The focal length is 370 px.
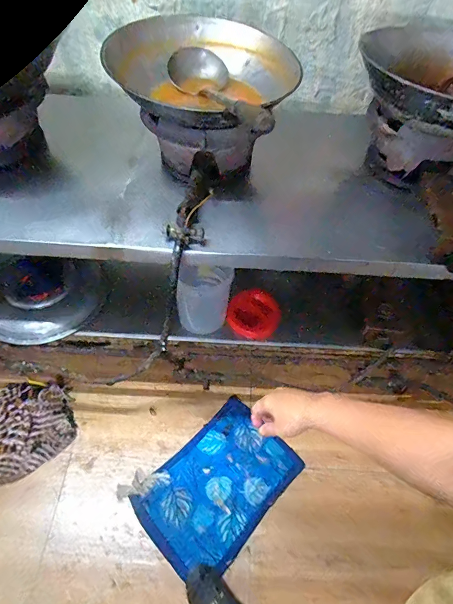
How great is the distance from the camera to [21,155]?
0.94 meters

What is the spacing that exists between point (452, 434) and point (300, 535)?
0.59 meters

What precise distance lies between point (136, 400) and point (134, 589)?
0.57 meters

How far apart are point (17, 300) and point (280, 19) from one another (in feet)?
3.83

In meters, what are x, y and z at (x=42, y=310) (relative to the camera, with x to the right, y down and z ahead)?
(-0.578, 0.025, 1.145)

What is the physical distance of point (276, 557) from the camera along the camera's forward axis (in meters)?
1.14

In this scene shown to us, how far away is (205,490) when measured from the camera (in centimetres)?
119.8

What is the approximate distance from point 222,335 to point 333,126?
85.6 centimetres

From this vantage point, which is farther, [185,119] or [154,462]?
[154,462]

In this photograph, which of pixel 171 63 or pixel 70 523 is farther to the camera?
pixel 70 523

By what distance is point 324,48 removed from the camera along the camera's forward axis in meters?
1.13

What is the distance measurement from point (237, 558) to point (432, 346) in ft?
2.88

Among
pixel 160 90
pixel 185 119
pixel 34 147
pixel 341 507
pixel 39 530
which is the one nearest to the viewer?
pixel 185 119

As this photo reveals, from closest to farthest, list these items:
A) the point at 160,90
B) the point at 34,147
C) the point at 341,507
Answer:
the point at 160,90 → the point at 34,147 → the point at 341,507

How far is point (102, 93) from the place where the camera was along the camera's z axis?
50.01 inches

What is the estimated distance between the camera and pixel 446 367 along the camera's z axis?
1122mm

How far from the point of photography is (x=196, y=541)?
112.2cm

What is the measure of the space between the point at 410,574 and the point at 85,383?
125.0cm

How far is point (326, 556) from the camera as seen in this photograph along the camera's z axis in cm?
115.3

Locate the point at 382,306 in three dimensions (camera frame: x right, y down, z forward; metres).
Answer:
(0.470, 0.013, 1.100)

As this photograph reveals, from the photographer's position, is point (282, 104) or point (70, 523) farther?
point (282, 104)

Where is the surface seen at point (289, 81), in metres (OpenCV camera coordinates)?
(0.157, -0.548, 0.907)

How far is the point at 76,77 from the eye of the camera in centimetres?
124.0
